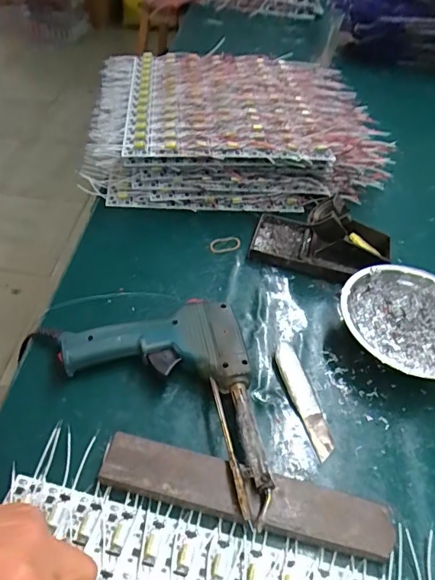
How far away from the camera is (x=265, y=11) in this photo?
36.12 inches

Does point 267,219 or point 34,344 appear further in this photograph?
point 267,219

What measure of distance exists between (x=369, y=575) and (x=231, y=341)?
18.5 cm

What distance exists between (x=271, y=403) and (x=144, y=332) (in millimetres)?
121

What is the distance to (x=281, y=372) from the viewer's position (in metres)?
0.374

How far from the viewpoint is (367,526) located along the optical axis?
292mm

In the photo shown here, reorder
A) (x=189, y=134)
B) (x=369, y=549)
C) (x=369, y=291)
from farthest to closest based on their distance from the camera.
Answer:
1. (x=189, y=134)
2. (x=369, y=291)
3. (x=369, y=549)

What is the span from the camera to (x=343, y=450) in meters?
0.341

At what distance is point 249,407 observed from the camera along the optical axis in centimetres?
33.3

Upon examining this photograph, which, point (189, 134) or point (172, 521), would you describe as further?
point (189, 134)

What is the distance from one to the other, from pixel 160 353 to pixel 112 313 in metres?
0.085

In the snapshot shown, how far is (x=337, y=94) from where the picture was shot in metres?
0.591

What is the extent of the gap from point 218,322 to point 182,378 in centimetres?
5.6

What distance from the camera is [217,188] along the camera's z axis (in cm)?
52.0

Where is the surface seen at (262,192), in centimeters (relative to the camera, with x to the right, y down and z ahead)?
(5.3, -11.6, 52.4)

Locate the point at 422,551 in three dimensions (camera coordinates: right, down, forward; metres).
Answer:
(0.139, 0.177, 0.298)

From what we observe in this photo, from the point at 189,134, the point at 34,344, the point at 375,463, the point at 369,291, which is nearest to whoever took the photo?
the point at 375,463

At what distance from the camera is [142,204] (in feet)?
1.711

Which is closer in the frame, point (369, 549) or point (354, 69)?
point (369, 549)

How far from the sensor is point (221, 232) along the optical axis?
49.6 cm

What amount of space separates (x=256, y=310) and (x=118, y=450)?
0.183m

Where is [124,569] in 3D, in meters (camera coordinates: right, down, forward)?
(-0.059, 0.176, 0.277)

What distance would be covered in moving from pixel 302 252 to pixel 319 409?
0.184 meters
